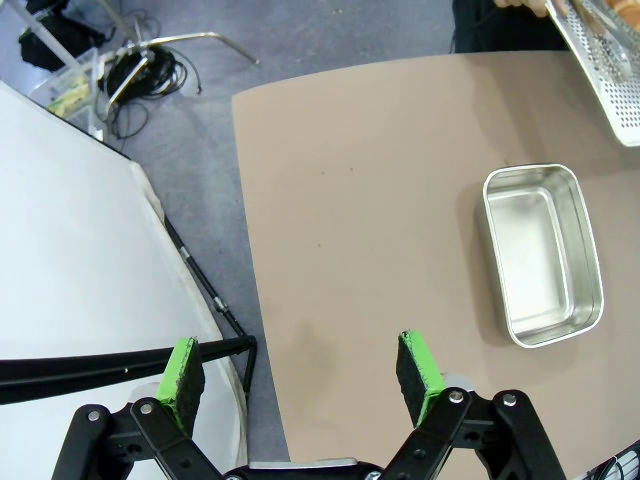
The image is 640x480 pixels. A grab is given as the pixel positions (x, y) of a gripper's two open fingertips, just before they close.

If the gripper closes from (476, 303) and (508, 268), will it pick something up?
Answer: Yes

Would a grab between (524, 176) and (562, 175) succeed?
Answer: No

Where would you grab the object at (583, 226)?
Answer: [[466, 254], [510, 254]]

